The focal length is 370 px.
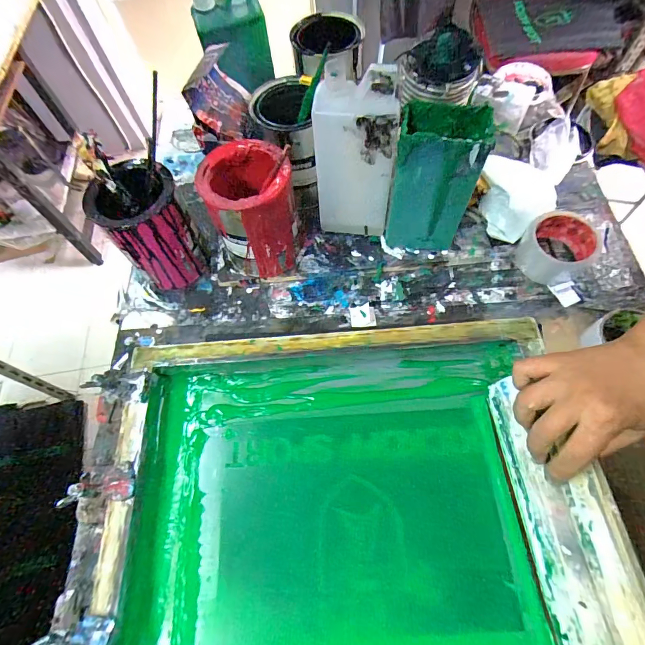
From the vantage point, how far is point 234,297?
1.783 feet

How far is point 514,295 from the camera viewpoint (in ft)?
1.703

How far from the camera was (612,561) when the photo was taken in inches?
11.42

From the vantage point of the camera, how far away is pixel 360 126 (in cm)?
39.7

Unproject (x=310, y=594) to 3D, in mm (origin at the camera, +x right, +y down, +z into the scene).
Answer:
(-13, 287, 391)

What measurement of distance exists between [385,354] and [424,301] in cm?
10.0

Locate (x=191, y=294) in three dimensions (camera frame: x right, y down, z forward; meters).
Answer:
(-0.191, -0.041, 0.543)

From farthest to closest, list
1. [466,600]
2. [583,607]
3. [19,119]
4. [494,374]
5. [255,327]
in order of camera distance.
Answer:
[19,119] → [255,327] → [494,374] → [466,600] → [583,607]

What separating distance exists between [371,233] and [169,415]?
369 mm

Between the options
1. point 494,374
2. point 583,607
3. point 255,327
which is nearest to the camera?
point 583,607

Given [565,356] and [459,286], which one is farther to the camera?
[459,286]

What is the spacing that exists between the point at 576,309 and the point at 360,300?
29.2cm

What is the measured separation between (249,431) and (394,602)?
0.780 ft

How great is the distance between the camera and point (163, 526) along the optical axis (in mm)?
409

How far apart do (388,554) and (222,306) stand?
374mm

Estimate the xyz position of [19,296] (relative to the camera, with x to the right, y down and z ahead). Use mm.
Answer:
(-1184, -100, 1453)

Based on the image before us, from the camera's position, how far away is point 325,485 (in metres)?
0.430

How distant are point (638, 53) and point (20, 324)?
2.734 meters

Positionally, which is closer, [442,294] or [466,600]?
[466,600]

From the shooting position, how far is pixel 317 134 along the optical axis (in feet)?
1.362

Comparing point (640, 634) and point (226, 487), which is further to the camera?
point (226, 487)

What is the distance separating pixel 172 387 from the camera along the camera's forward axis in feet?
1.544

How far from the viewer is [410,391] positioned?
47.1 cm
